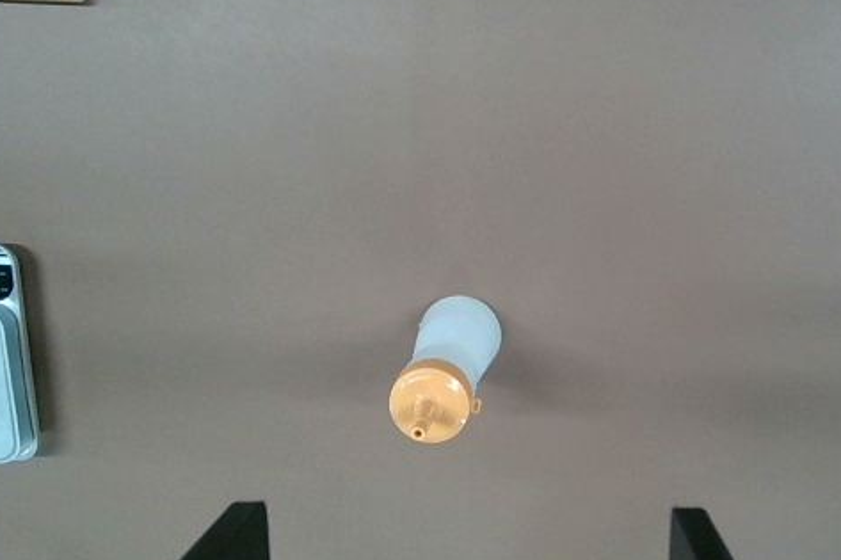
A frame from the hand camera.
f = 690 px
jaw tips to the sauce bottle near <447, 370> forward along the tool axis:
28.2 centimetres
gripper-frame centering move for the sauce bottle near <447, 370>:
left 3.4 centimetres, down 3.8 centimetres
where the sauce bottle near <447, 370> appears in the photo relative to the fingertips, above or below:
above
